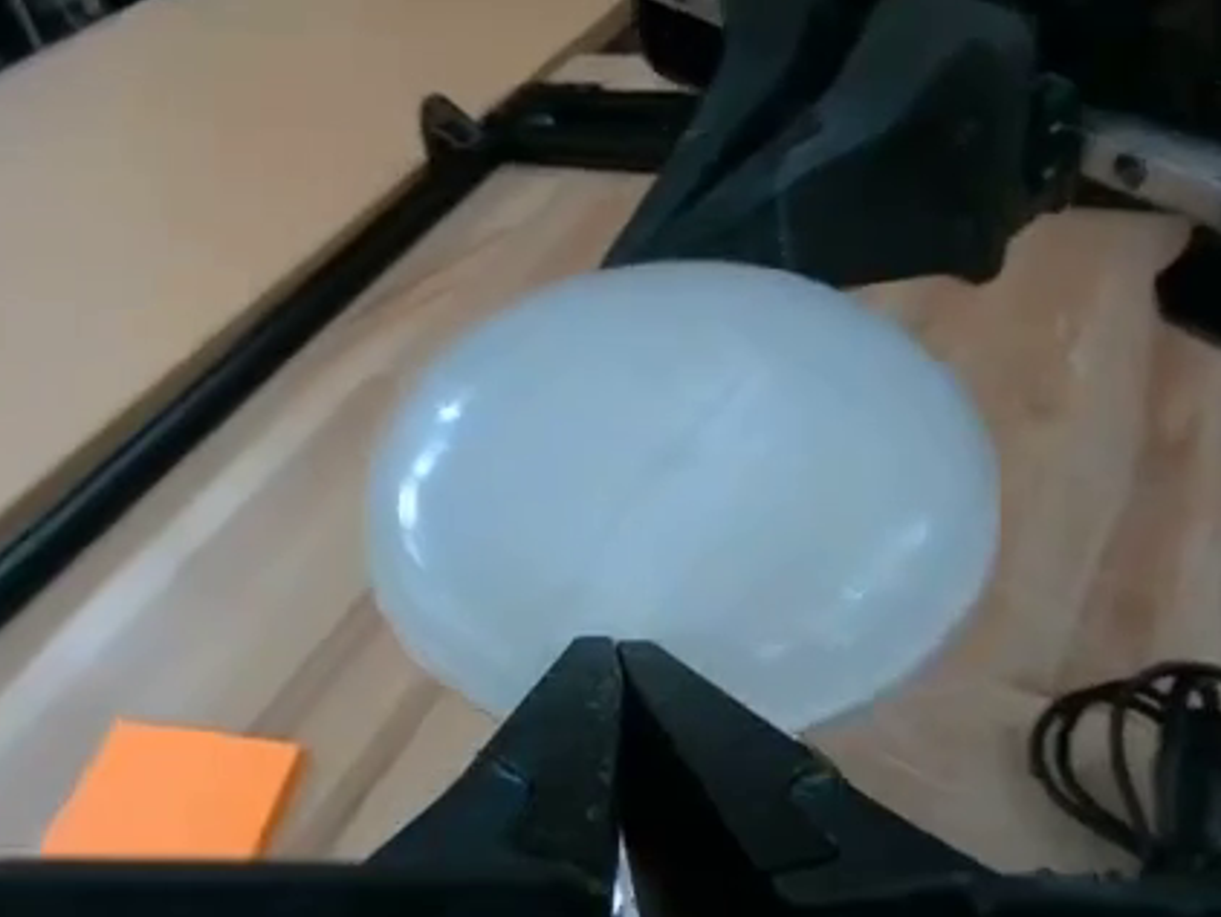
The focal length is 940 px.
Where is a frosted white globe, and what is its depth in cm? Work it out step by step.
Position in the image: (681, 470)
Edges: (372, 476), (996, 508)
Size in the image = √((996 - 372)² + (508 - 476)²) = 625 px
Physical size ≈ 9.0 cm
Depth = focal length × physical size / size in the image = 940 × 9.0 / 625 = 13.5 cm
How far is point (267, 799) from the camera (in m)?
0.299
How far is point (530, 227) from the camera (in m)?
0.539
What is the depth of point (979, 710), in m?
0.278
